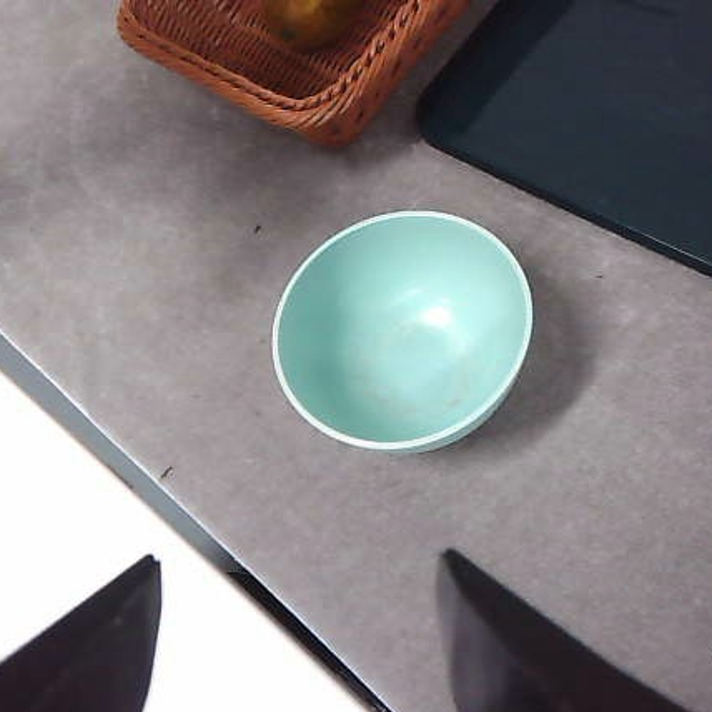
Teleop check: in the wrist view, should I jog up or down to line up with the tray at 647,125, and how far? I need it in mm. Return JSON. Use signs: + is down.
Answer: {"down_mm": -62}
How does the arm need to move the fingertips, in the gripper frame, to reach the basket at 285,59? I need it in mm. Return JSON. Use signs: + is right and down and forward.
Answer: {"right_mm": -7, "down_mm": -100, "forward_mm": 427}
Side of the tray at 647,125 with respect to the end effector: left or right? Return JSON.
Answer: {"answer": "right"}
